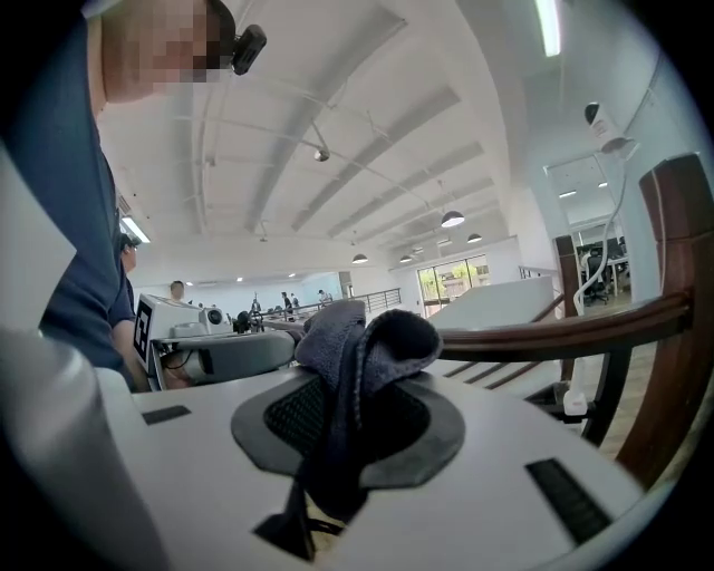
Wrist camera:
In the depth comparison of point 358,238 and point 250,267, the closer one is point 250,267.
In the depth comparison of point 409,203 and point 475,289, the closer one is point 475,289.
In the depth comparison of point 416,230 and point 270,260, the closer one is point 270,260.
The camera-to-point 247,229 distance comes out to fifteen feet.
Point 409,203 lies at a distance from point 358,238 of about seven feet.
